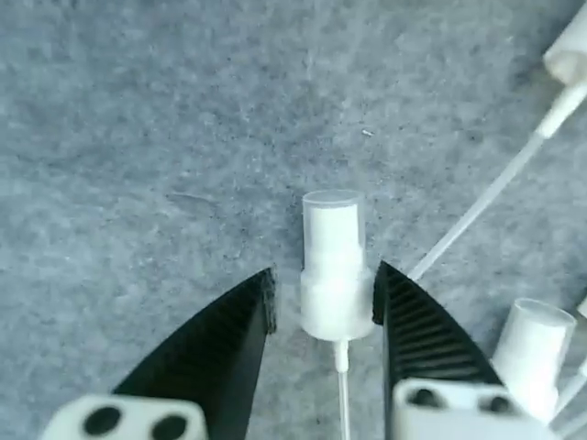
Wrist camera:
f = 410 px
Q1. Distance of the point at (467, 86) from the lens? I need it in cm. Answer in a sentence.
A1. The z-distance from the camera to the point at (467, 86) is 11.4 centimeters.

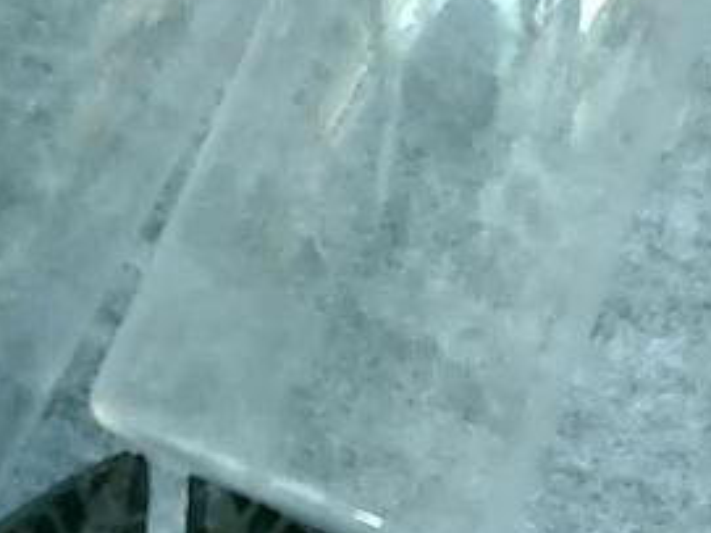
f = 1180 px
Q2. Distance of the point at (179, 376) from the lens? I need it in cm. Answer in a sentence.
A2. The z-distance from the camera to the point at (179, 376) is 13.0 centimeters.

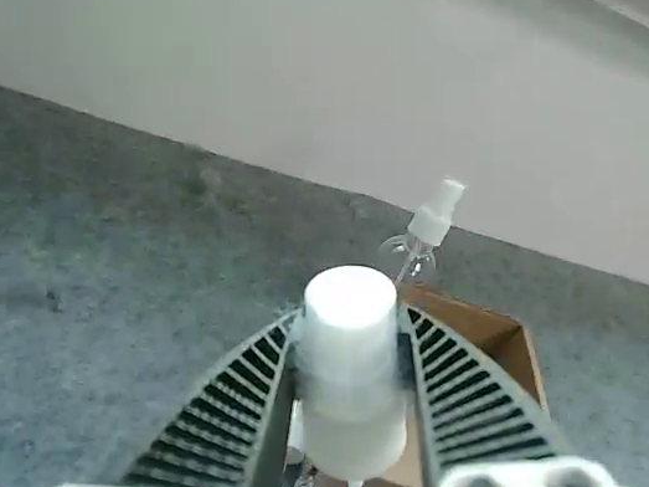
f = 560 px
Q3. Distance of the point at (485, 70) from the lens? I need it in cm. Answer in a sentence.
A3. The z-distance from the camera to the point at (485, 70) is 46.8 centimeters.

